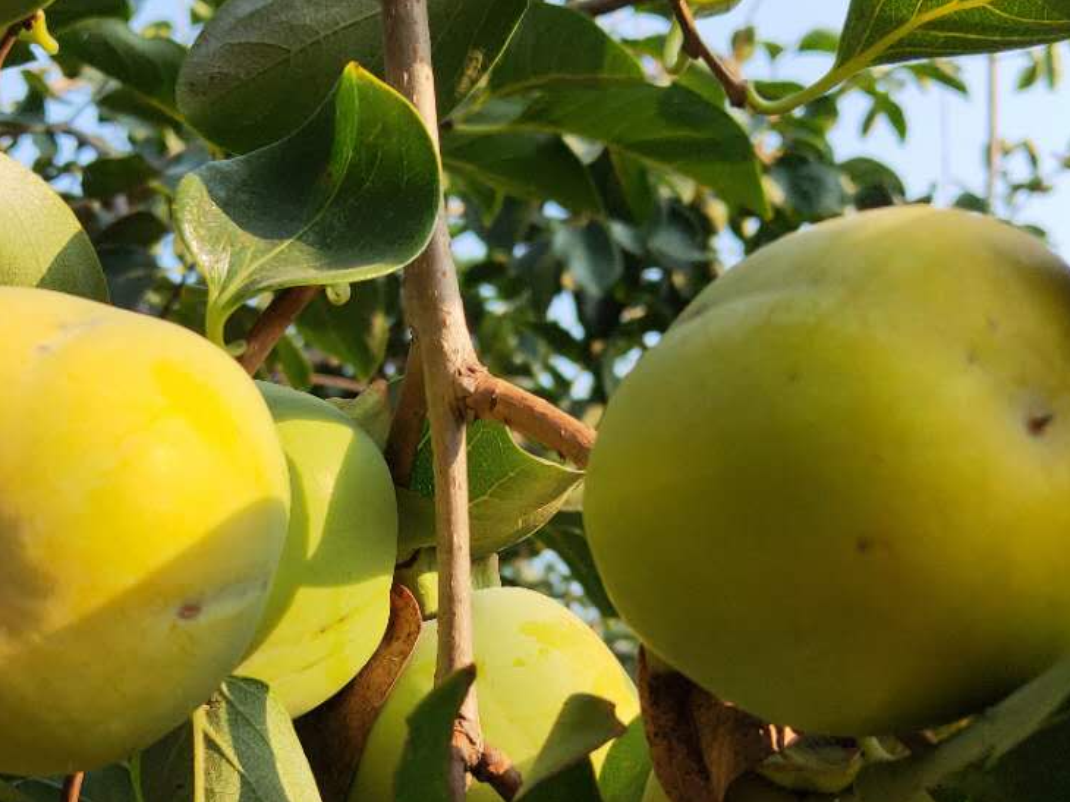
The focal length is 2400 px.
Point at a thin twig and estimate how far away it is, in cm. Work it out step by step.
Pixel: (526, 414)
Edge pixels: (459, 377), (588, 449)
Apparent size = √((588 - 459)² + (449 - 377)²) = 148 px
Real size ≈ 2.1 cm
Distance = focal length · real size / apparent size = 2400 · 2.1 / 148 = 34.1 cm
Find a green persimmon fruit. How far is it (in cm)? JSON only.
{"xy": [880, 471], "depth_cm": 27.3}
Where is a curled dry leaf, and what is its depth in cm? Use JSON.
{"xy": [356, 705], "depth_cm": 39.7}
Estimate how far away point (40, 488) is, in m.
0.292
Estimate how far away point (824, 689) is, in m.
0.282
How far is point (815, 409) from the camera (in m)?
0.276
